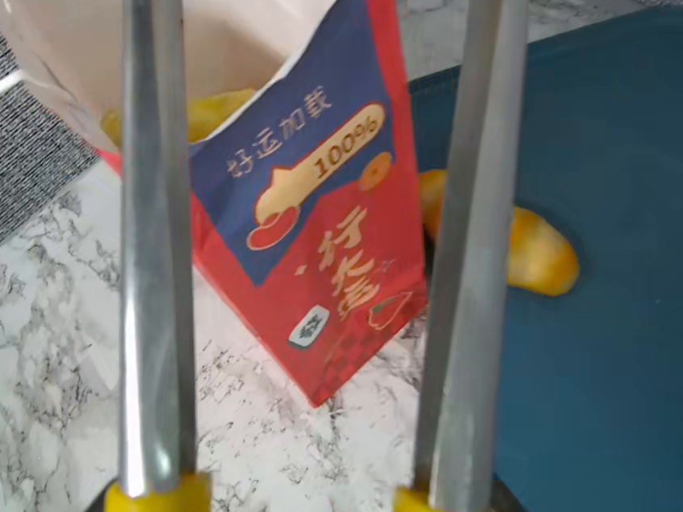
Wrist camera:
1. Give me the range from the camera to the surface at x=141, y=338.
7.5 cm.
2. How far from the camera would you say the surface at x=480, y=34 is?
8.4 cm.
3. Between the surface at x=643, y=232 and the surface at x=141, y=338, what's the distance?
39.2 cm.
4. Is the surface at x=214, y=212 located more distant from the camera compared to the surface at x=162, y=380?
Yes.
